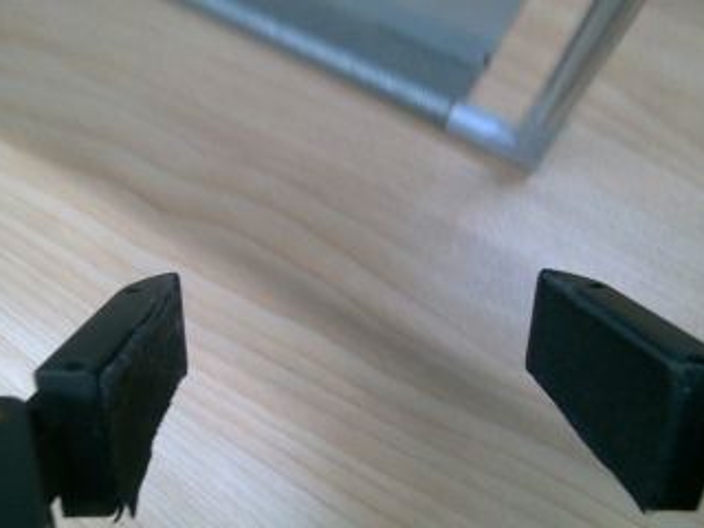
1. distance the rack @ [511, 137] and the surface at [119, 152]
145 millimeters
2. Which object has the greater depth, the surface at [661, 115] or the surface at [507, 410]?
The surface at [661, 115]
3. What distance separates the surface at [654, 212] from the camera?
171 millimeters
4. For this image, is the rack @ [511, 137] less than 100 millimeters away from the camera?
No
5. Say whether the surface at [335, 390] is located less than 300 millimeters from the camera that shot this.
Yes
